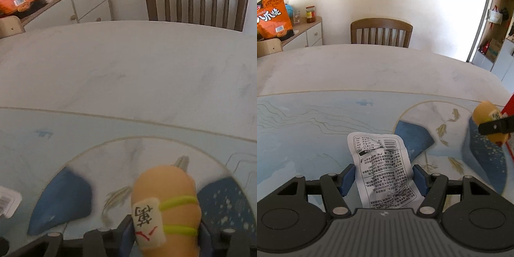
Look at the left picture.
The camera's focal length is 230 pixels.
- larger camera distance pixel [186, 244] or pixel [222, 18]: Pixel [222, 18]
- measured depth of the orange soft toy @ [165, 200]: 11 centimeters
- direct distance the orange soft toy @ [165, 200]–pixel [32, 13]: 81 centimeters
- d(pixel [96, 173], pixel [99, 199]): 3 centimeters
